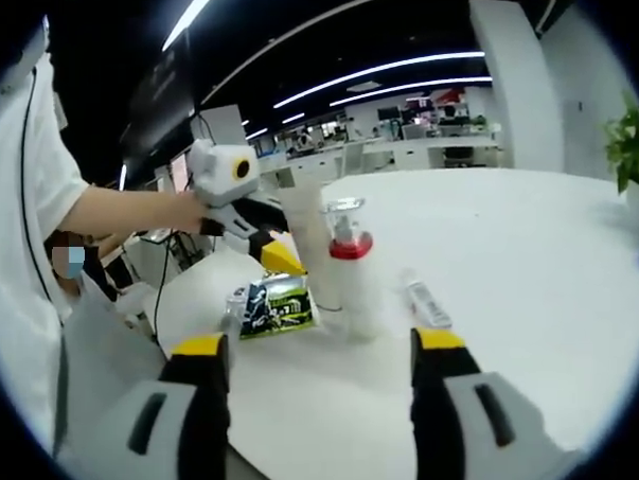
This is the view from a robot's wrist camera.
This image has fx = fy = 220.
Estimate, in the real 3D scene, the distance from the surface at x=327, y=124 to the surface at x=459, y=164. No need to be exact.
Answer:
363 centimetres
Tell me if the surface at x=326, y=400 is farther away than the surface at x=205, y=165. Reply YES or NO.
Answer:
NO
Can you tell how far the surface at x=196, y=383 is from the camera? No need to be exact.
Answer:
6 centimetres
